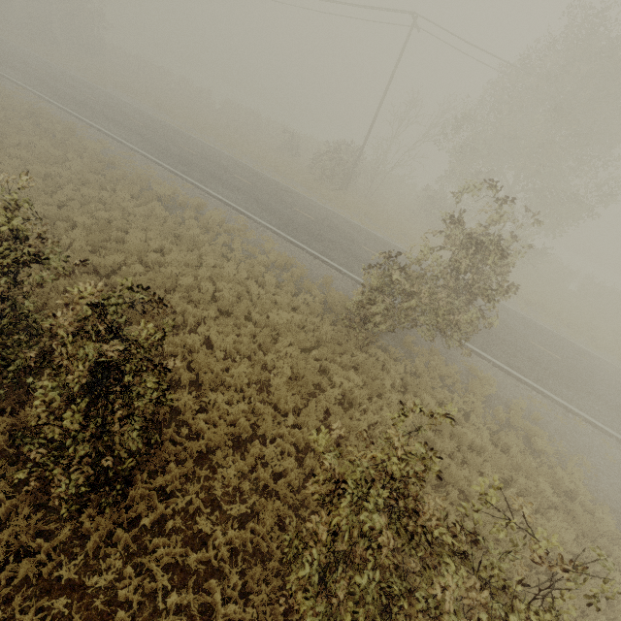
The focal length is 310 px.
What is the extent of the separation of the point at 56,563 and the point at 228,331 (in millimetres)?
5971

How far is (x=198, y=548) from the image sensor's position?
18.4ft

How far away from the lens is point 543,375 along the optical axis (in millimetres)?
13562

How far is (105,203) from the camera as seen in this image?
13.5 meters

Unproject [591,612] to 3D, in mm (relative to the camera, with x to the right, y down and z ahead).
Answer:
(5905, 6354, 6527)

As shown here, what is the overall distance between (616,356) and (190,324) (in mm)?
23976

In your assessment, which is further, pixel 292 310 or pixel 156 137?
pixel 156 137

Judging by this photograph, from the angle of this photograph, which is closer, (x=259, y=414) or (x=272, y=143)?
(x=259, y=414)

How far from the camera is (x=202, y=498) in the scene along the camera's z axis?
20.4 ft

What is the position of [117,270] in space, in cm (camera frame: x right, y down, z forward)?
(-655, -137, 1055)

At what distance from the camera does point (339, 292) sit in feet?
43.9

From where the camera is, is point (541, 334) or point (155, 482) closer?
point (155, 482)

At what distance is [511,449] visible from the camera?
938 cm

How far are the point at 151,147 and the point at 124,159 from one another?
349cm

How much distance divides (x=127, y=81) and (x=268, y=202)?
94.3ft

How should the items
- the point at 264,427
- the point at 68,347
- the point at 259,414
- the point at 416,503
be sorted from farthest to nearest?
the point at 259,414 > the point at 264,427 > the point at 416,503 > the point at 68,347

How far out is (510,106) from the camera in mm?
19828

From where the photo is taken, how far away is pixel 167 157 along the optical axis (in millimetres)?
19250

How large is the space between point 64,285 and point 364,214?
66.2ft

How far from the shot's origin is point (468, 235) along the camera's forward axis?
31.3 ft

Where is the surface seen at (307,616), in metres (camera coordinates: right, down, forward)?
(-0.04, 3.85, 3.90)

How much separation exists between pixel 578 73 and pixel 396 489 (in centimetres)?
2504

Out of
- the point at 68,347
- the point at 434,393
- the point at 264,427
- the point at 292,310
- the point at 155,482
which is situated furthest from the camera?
the point at 292,310
